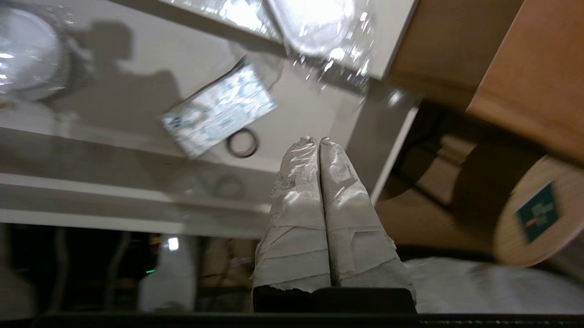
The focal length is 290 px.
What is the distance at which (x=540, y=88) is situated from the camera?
0.33 m

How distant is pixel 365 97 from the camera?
0.64 m

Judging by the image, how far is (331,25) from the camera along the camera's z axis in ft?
1.16

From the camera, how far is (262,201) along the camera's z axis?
1.731 feet

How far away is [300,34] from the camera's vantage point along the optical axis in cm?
34.4

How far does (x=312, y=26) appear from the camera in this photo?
34.5cm

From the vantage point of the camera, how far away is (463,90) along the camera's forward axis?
12.37 inches

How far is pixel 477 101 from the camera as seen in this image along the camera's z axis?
306mm

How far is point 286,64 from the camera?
554 mm

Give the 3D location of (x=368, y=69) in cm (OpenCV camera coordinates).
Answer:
(10.4, -12.8, 40.3)
